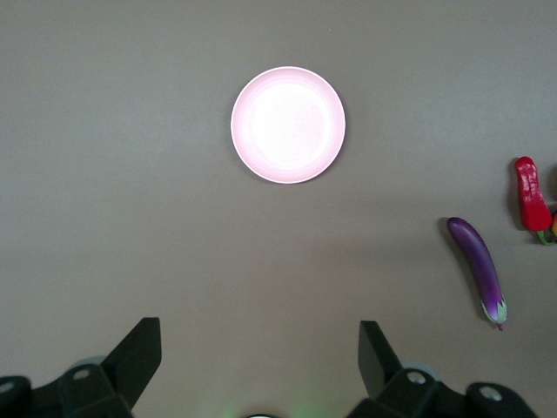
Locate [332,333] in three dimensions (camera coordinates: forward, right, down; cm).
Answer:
(67.2, 10.3, 24.2)

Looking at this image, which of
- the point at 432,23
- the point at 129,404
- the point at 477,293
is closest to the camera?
the point at 129,404

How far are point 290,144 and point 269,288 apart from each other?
0.915ft

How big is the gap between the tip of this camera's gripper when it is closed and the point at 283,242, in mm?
479

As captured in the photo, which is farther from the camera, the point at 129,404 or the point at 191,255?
the point at 191,255

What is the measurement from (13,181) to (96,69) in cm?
26.6

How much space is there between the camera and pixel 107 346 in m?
0.685

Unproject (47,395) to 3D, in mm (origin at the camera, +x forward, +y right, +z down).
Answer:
(101, -71, 55)

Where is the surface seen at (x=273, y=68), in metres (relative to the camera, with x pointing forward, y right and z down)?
(0.591, -0.013, -0.254)

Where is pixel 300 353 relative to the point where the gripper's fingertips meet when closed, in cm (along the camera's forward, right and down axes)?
(51.6, 5.0, 22.1)

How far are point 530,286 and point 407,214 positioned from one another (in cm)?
28.7

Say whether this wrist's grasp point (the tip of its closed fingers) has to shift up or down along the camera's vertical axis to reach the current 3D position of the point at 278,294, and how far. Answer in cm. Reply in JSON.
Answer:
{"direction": "down", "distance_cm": 9.8}

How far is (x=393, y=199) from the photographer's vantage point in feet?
2.057

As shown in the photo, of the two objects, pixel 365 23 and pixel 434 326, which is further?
pixel 434 326

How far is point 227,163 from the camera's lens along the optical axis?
0.620 metres

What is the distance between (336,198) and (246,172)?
17.3 cm

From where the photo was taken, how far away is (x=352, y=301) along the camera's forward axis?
661 mm

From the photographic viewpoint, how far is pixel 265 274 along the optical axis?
655mm

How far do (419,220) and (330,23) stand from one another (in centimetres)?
38.8

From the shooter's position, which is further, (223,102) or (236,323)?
(236,323)

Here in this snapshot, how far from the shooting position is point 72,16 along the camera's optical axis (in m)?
0.584

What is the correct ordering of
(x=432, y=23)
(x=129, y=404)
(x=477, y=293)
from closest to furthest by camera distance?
(x=129, y=404), (x=432, y=23), (x=477, y=293)

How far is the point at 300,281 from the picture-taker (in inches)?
25.81

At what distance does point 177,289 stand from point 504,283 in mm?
640

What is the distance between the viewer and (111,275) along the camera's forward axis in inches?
25.98

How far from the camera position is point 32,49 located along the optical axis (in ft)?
1.947

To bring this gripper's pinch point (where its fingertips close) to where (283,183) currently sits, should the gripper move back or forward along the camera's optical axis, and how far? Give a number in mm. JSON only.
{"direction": "forward", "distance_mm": 442}
